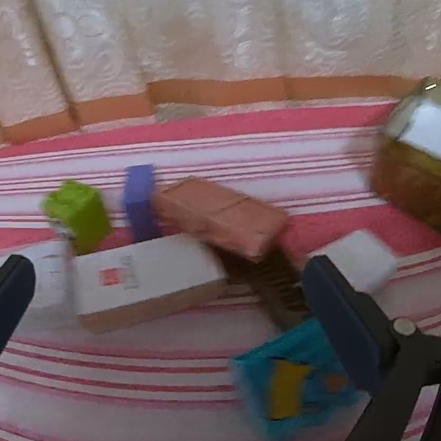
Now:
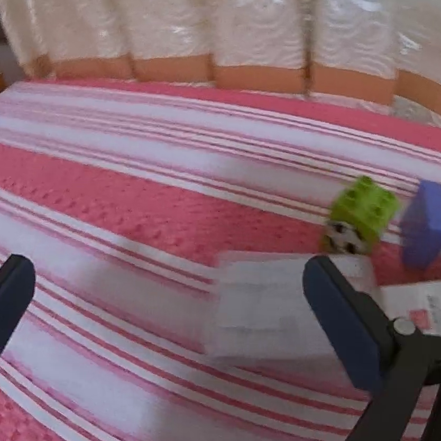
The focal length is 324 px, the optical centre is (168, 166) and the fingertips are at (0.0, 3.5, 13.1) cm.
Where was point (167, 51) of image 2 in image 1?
out of view
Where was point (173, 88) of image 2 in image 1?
out of view
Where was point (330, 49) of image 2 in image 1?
[77, 87]
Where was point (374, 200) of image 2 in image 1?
[70, 195]
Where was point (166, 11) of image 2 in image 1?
out of view
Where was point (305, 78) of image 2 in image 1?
[72, 116]
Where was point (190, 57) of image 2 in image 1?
out of view
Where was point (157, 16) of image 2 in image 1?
out of view
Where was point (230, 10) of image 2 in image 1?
out of view
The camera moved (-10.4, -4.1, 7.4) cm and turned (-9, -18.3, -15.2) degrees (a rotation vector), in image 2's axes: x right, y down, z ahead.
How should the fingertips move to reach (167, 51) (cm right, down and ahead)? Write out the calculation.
In image 1: out of view, so can't triangulate
Estimated depth ≈ 33.0 cm
Right of the camera ≈ 0.0 cm
Down from the camera ≈ -12.2 cm
Offset = (right, down, depth) - fingertips = (0.0, -12.2, 33.0) - (0.0, 3.5, 13.1) = (0.0, -15.7, 19.9) cm
If I closed now, would that point be between the fingertips? no
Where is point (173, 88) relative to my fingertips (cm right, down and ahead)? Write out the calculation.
In image 1: out of view, so can't triangulate
Estimated depth ≈ 34.4 cm
Right of the camera ≈ 0.6 cm
Down from the camera ≈ -8.5 cm
Offset = (right, down, depth) - fingertips = (0.6, -8.5, 34.4) - (0.0, 3.5, 13.1) = (0.6, -12.0, 21.3) cm
If I closed now, would that point be between the fingertips? no
